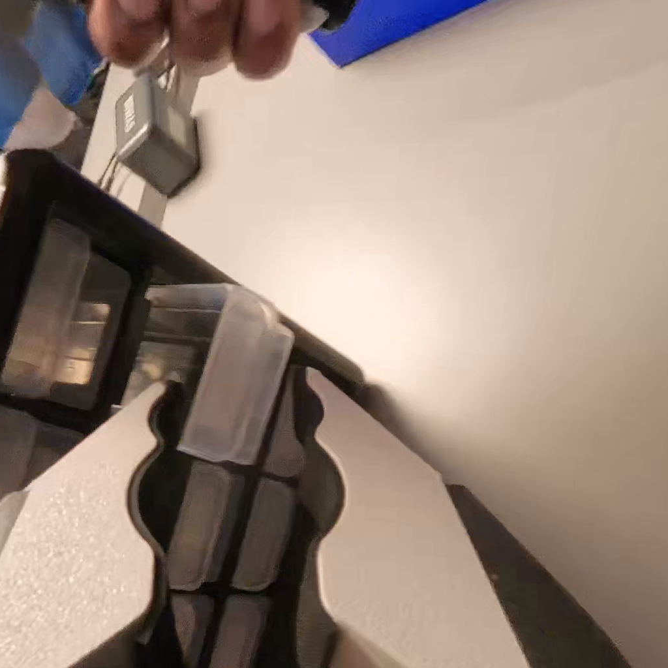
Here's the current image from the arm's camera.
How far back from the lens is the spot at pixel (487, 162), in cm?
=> 33 centimeters
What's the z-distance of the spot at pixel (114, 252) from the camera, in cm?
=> 18 centimeters
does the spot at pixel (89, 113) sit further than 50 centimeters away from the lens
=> Yes
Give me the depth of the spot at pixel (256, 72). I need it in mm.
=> 177 millimeters
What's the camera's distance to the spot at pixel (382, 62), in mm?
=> 406 millimeters
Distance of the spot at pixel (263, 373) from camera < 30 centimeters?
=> Yes
